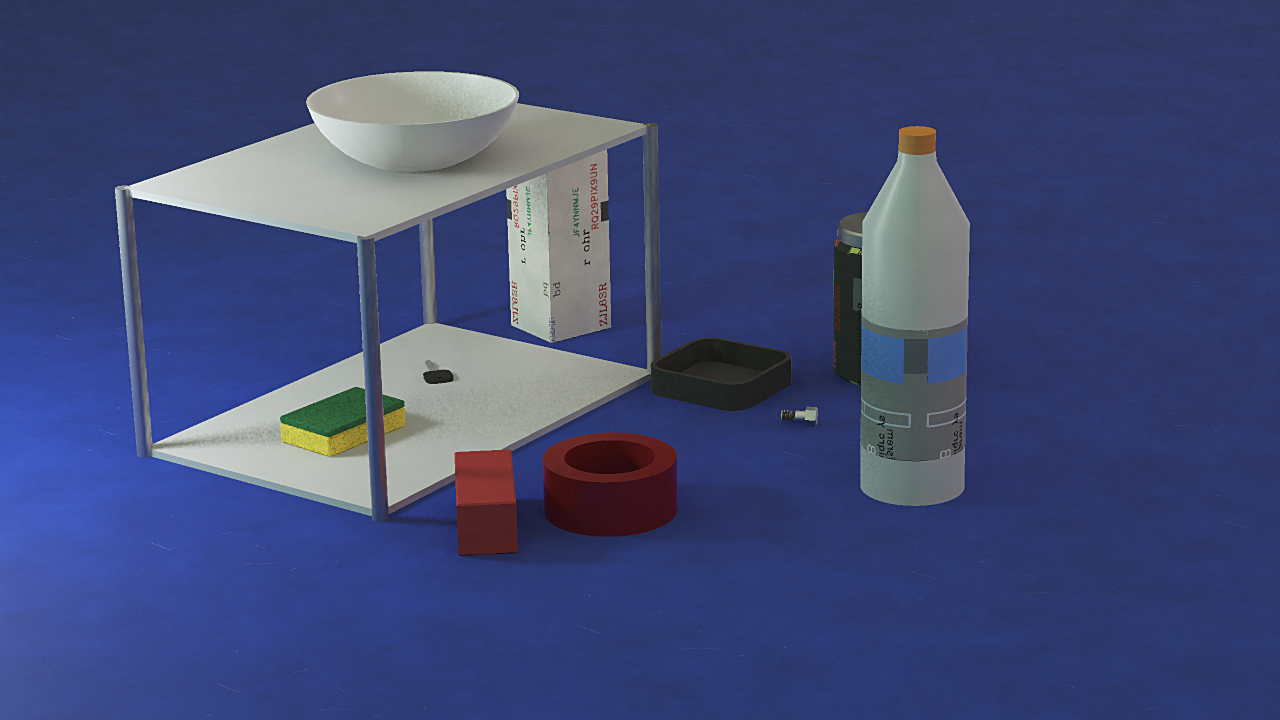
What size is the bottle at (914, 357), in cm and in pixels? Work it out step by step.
Physical span ≈ 31.8 cm
Opposite edges: (913, 505), (917, 126)
Span in the image = sqrt((917 - 913)^2 + (505 - 126)^2) = 379 px
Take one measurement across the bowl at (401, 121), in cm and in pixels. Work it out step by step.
Physical span ≈ 16.5 cm
Opposite edges: (317, 125), (510, 117)
Span in the image = sqrt((510 - 317)^2 + (125 - 117)^2) = 193 px
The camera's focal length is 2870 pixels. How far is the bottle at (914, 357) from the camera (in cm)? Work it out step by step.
Distance = focal length * physical span / span in the image = 2870 * 31.8 / 379 = 240.8 cm
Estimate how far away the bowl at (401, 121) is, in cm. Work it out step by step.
Distance = focal length * physical span / span in the image = 2870 * 16.5 / 193 = 245.4 cm
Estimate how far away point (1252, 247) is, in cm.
304.1
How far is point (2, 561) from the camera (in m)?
2.318
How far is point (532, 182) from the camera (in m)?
2.758
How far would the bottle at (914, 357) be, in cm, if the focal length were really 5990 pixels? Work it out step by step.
Distance = focal length * physical span / span in the image = 5990 * 31.8 / 379 = 502.6 cm
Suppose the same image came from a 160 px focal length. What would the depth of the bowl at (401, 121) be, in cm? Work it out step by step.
Distance = focal length * physical span / span in the image = 160 * 16.5 / 193 = 13.7 cm
